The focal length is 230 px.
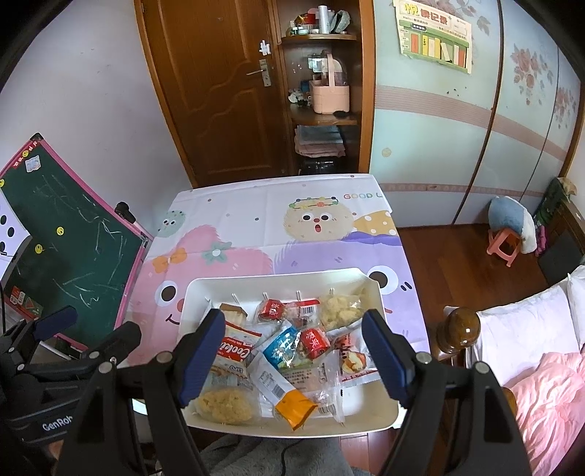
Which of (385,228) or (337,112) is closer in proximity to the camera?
(385,228)

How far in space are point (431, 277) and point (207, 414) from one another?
4.273 feet

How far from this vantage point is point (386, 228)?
19.70 inches

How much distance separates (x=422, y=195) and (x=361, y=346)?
3.871 ft

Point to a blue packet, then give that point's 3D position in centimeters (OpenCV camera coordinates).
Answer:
(285, 346), at (-1.1, 14.3, 31.9)

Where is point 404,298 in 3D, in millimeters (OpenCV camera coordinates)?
(214, 90, 387)

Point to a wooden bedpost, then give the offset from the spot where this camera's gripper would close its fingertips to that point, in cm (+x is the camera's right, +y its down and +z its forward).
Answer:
(459, 330), offset (41.6, 15.9, 29.3)

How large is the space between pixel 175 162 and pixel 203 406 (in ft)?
5.57

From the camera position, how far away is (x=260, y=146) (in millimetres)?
1493

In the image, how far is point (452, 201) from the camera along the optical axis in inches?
45.79

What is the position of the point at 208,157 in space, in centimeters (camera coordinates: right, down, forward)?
(-66.5, -73.8, 155.9)

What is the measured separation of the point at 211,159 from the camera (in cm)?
157.4

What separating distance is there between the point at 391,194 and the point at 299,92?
2.734 feet

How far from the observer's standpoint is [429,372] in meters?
0.07

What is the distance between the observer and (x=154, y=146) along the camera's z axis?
1.18m

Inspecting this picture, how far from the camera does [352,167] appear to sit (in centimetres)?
109.9

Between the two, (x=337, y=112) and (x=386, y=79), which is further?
(x=337, y=112)

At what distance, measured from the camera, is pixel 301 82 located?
1.14 m

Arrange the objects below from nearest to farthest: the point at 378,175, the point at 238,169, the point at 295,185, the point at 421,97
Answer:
the point at 295,185
the point at 421,97
the point at 378,175
the point at 238,169

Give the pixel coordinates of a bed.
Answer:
(530, 366)

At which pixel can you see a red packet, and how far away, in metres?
[314, 339], 0.316 metres

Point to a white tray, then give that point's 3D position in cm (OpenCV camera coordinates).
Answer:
[278,280], at (-2.4, 4.6, 35.9)
